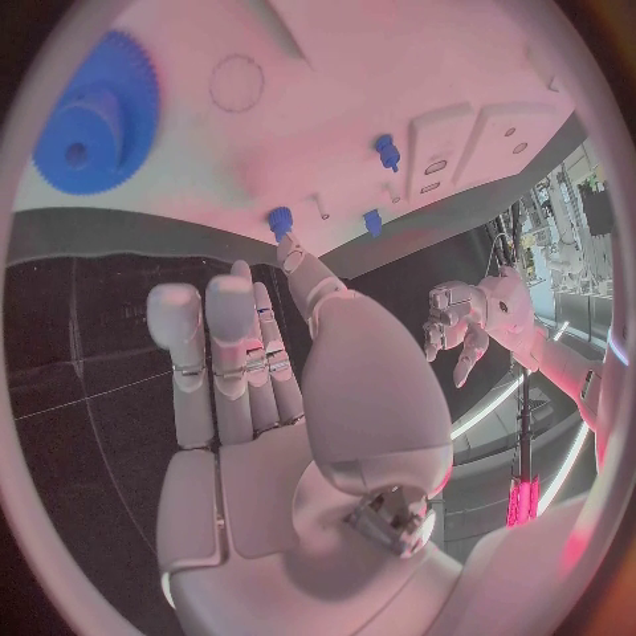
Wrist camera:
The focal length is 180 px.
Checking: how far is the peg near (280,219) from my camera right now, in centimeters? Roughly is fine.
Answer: 14 centimeters
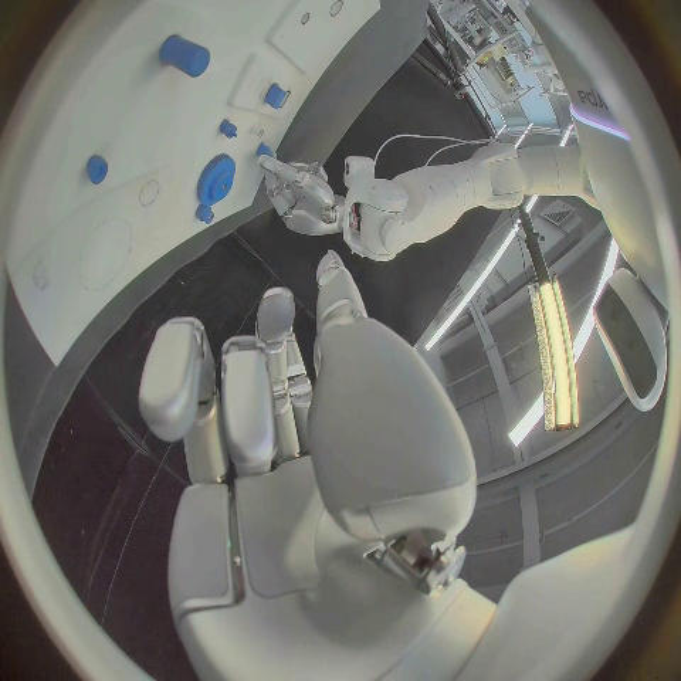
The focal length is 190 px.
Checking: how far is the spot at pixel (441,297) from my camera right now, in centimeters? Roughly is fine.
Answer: 121 centimeters
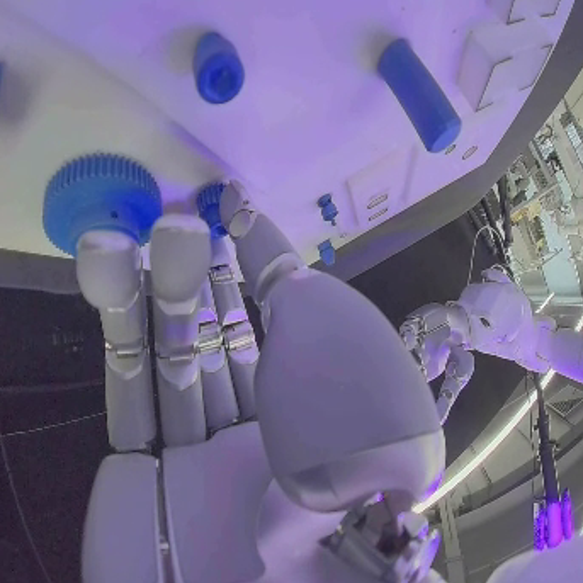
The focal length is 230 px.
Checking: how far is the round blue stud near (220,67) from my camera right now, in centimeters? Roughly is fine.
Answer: 4 centimeters
